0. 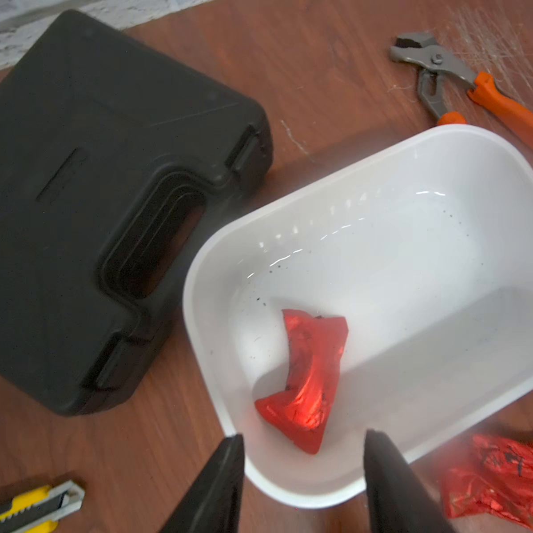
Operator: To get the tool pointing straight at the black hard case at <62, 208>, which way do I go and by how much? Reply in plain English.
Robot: Just 17 cm to the left and 3 cm up.
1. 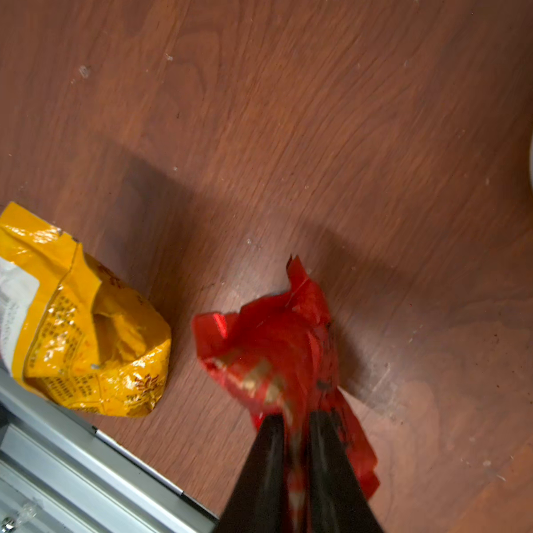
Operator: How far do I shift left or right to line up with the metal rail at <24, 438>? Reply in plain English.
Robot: Something like 17 cm to the left.
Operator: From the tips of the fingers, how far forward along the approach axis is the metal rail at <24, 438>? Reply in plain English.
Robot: Close to 6 cm.
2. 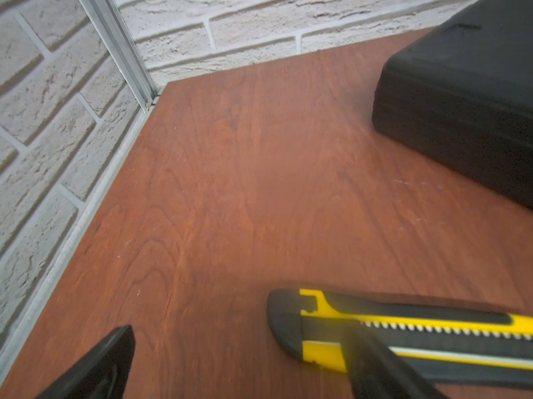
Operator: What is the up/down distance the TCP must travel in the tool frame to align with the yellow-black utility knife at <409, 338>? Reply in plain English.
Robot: Offset is 3 cm down.
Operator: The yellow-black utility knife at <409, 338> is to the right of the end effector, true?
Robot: yes
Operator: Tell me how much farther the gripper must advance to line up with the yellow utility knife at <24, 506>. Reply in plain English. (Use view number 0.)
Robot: I'd say 5 cm.
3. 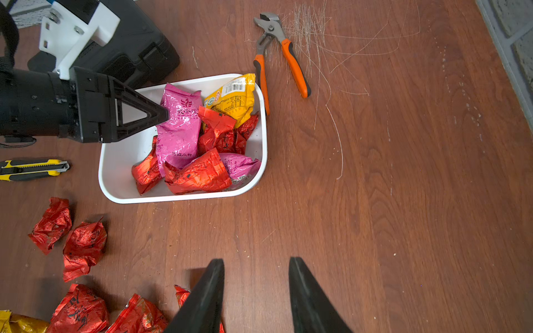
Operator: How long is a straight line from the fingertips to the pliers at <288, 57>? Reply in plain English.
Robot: My estimate: 32 cm.
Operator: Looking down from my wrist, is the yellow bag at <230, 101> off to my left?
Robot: yes
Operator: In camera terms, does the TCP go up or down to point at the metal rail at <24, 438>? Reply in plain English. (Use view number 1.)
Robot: Down, as the camera sees it.
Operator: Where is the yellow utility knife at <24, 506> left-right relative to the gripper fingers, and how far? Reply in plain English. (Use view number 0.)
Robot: Around 20 cm to the left.
